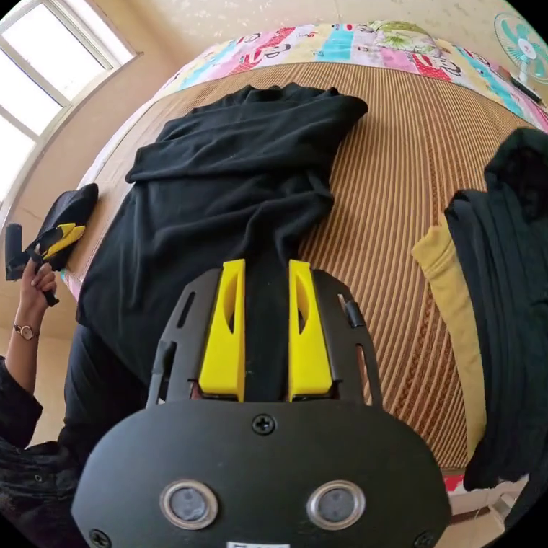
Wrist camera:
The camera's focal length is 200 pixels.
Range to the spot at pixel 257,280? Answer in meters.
Maybe 0.223 m.
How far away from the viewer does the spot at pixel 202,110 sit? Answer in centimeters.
That's 39.0 cm.
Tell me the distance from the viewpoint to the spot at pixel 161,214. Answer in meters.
Around 0.291 m.
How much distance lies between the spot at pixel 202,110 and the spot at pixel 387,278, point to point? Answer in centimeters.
55.0 cm
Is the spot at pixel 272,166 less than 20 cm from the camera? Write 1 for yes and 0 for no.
0
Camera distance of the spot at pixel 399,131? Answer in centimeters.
About 24.6 cm from the camera.
